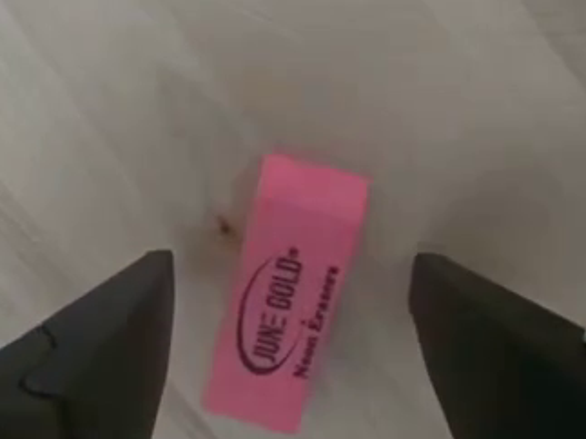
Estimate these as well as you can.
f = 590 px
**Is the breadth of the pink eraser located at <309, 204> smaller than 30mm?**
Yep.

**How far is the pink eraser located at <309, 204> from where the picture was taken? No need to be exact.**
Roughly 10cm.

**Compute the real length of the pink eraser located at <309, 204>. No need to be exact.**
I make the pink eraser located at <309, 204> about 5cm.

